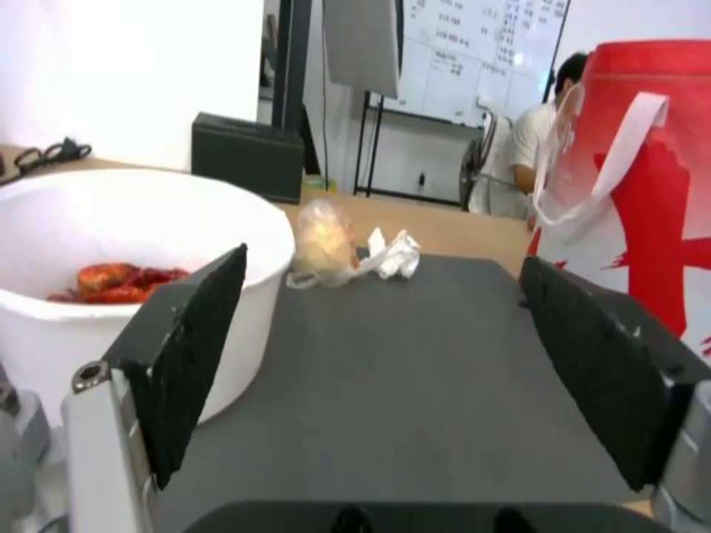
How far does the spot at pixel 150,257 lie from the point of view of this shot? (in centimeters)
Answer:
~37.5 centimeters.
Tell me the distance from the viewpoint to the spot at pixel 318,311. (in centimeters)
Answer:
~42.4 centimeters.
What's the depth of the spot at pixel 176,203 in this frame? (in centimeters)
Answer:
~38.0 centimeters.
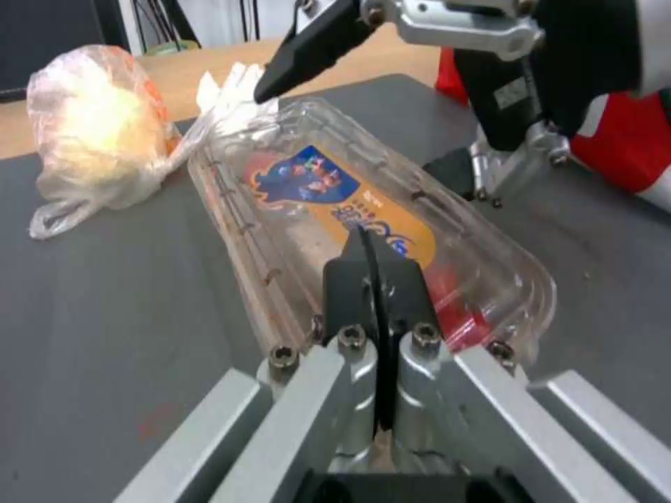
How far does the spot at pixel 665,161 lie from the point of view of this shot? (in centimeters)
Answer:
~22.1 centimeters.
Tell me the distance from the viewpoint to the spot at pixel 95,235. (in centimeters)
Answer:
~22.6 centimeters.
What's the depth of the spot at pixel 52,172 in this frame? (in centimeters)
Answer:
~22.5 centimeters.
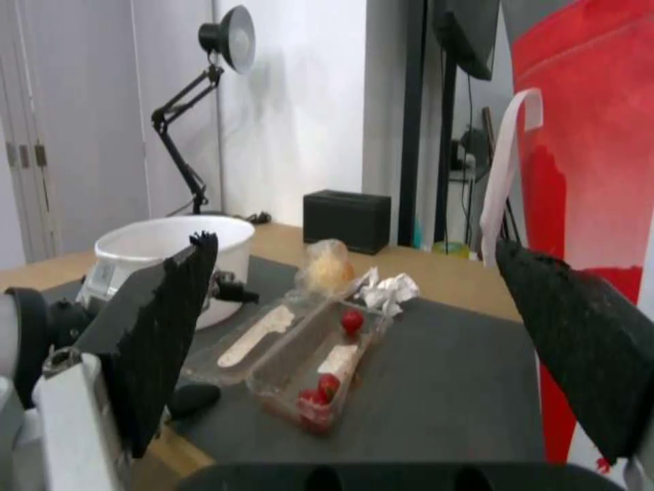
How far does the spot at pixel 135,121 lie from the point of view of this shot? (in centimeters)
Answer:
~128.1 centimeters.
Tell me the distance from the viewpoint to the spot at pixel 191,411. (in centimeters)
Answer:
~36.0 centimeters.
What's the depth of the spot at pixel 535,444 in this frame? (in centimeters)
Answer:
~34.4 centimeters.
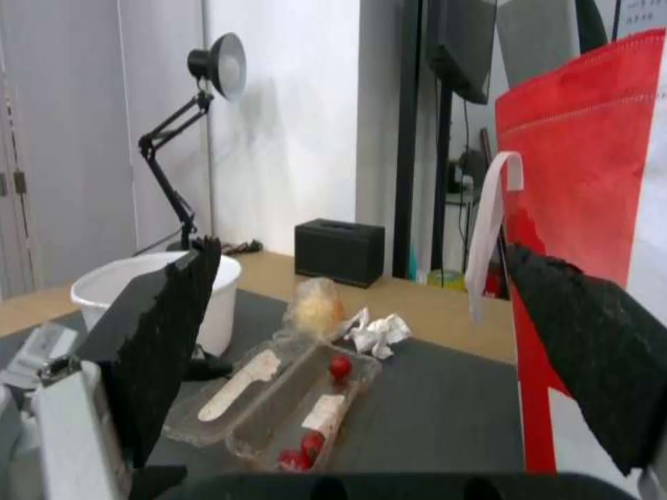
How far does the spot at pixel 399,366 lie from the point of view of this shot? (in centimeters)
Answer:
~54.5 centimeters.
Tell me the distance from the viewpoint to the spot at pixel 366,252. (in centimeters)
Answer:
~79.4 centimeters.
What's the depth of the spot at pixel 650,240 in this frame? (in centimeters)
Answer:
~17.7 centimeters.
